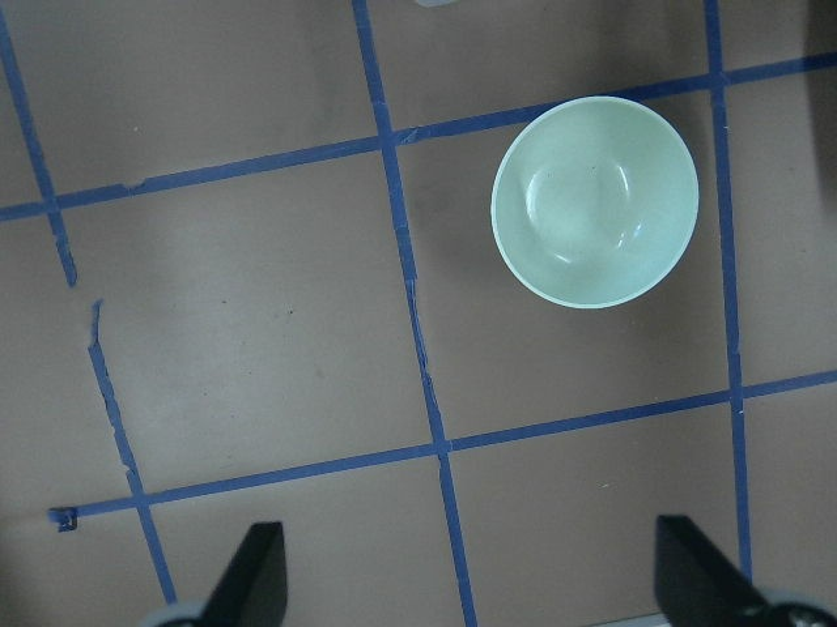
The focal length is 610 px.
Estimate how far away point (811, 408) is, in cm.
49.0
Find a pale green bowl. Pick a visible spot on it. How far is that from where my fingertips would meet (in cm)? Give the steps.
Where the fingertips would meet: at (465, 532), depth ≈ 16.0 cm
Pale green bowl: at (594, 196), depth ≈ 44.3 cm
Ahead = object depth - fingertip depth = 44.3 - 16.0 = 28.3 cm
Right of the fingertips ≈ 11.4 cm
Down from the fingertips ≈ -14.3 cm
Straight-line distance = √(ahead² + right² + down²) = √(28.3² + 11.4² + (-14.3)²) = 33.7 cm
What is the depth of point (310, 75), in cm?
42.3
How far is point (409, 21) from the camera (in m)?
0.417
